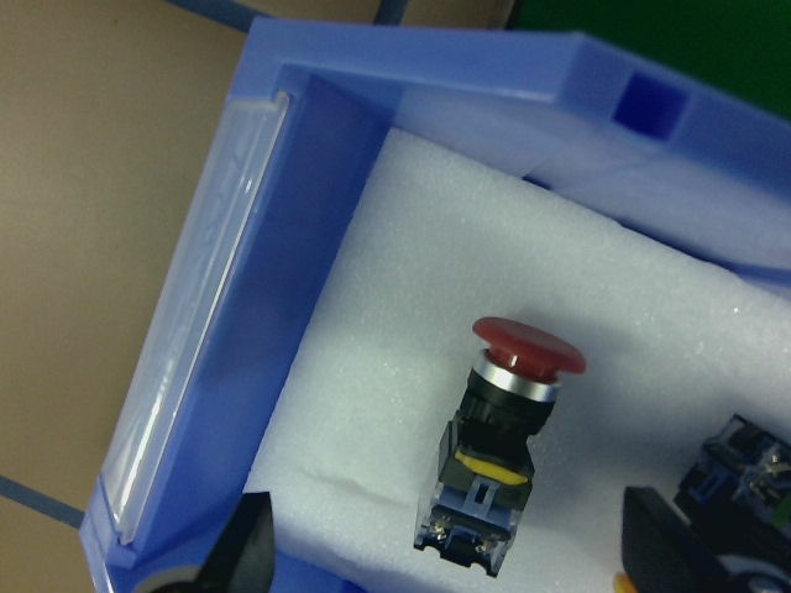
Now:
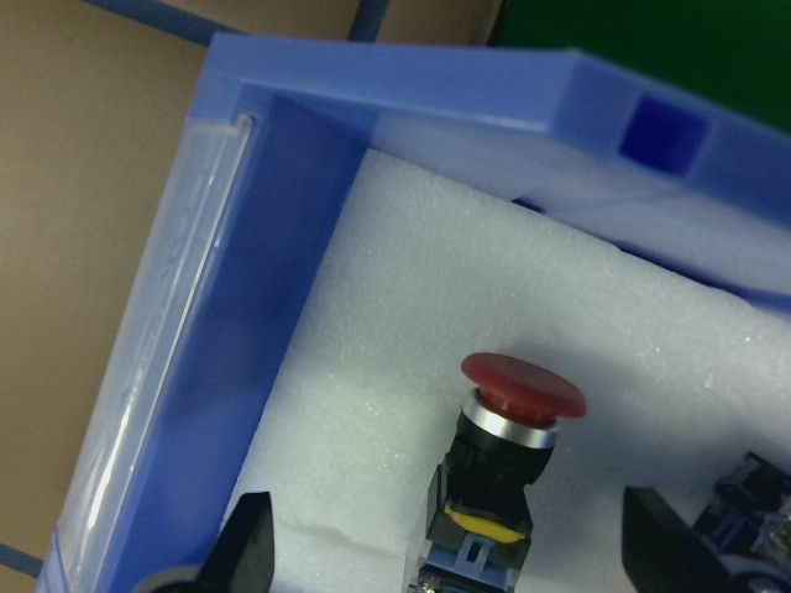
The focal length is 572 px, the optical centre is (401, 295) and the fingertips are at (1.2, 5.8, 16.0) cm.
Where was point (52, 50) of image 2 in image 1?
[97, 32]
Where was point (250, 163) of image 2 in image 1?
[286, 138]
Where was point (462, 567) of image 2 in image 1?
[470, 508]
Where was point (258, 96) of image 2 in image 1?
[296, 75]
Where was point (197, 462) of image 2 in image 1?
[231, 413]
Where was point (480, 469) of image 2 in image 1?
[488, 420]
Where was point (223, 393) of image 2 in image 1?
[256, 352]
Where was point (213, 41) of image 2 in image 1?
[252, 25]
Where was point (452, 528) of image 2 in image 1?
[462, 470]
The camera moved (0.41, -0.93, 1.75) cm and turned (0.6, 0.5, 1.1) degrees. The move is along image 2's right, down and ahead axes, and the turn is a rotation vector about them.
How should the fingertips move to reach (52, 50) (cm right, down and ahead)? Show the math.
Same point in image 1: (97, 32)
Lens distortion: small
Without the rotation = (97, 32) rotated by (-0.6, -0.5, -1.1) degrees = (87, 44)
Shift in x = 87 - 52 = 35 px
Pixels from centre = 87 - 401 = -314 px
Depth = (focal length * move right - pixels from centre * move ahead) / shift = (572 * 0.41 - (-314) * 1.75) / 35 = (234.52 - (-549.5)) / 35 = 784.02 / 35 = 22.4 cm
Right of the camera = (x - centre x) * depth / focal length = (52 - 401) * 22.4 / 572 = -13.7 cm
Down from the camera = (y - centre y) * depth / focal length = (50 - 295) * 22.4 / 572 = -9.6 cm
From the fingertips = (right, down, depth) - fingertips = (-13.7, -9.6, 22.4) - (1.2, 5.8, 16.0) = (-14.9, -15.4, 6.4) cm
Between the fingers? no
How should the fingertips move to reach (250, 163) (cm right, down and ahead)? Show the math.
Same point in image 1: (286, 138)
Lens distortion: small
Without the rotation = (286, 138) rotated by (-0.6, -0.5, -1.1) degrees = (278, 146)
Shift in x = 278 - 250 = 28 px
Pixels from centre = 278 - 401 = -123 px
Depth = (focal length * move right - pixels from centre * move ahead) / shift = (572 * 0.41 - (-123) * 1.75) / 28 = (234.52 - (-215.25)) / 28 = 449.77 / 28 = 16.1 cm
Right of the camera = (x - centre x) * depth / focal length = (250 - 401) * 16.1 / 572 = -4.3 cm
Down from the camera = (y - centre y) * depth / focal length = (163 - 295) * 16.1 / 572 = -3.7 cm
From the fingertips = (right, down, depth) - fingertips = (-4.3, -3.7, 16.1) - (1.2, 5.8, 16.0) = (-5.5, -9.5, 0.1) cm
Between the fingers? no
